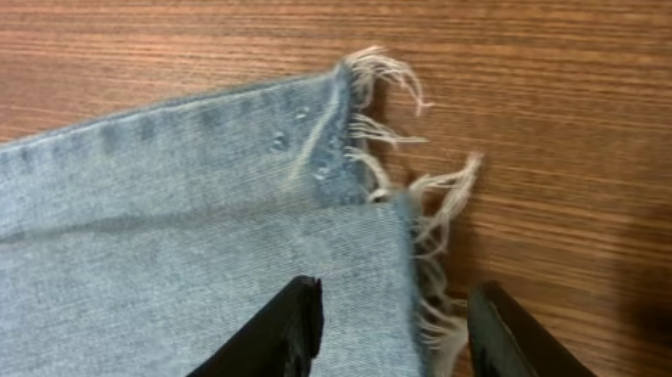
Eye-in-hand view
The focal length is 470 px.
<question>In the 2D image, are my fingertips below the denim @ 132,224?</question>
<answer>Yes.</answer>
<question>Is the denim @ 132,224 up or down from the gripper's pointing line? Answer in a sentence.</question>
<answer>Shift down.</answer>
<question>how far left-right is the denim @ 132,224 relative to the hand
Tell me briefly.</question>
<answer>About 9.2 cm to the left.</answer>
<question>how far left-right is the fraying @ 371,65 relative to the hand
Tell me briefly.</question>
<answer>About 0.7 cm to the left.</answer>
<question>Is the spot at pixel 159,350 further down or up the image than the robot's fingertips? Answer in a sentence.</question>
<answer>In the image, the spot at pixel 159,350 appears further down.</answer>
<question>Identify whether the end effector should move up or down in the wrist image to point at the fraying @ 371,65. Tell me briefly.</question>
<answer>Up, in its own frame.</answer>
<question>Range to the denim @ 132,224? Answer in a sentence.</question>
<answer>It's about 16.3 cm away.</answer>
